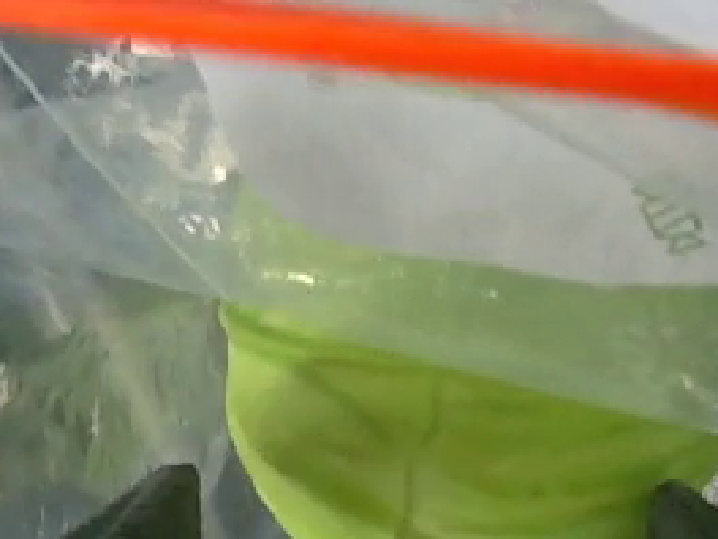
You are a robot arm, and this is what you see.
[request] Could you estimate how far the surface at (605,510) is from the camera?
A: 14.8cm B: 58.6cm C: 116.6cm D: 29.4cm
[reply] A
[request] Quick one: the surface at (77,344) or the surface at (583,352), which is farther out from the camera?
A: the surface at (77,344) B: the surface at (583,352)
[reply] A
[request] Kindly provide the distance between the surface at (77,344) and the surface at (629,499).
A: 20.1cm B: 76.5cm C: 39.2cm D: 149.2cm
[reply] A
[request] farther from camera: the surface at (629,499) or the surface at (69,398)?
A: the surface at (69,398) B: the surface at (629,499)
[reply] A
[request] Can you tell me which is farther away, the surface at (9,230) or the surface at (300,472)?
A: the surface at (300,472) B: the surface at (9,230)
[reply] B
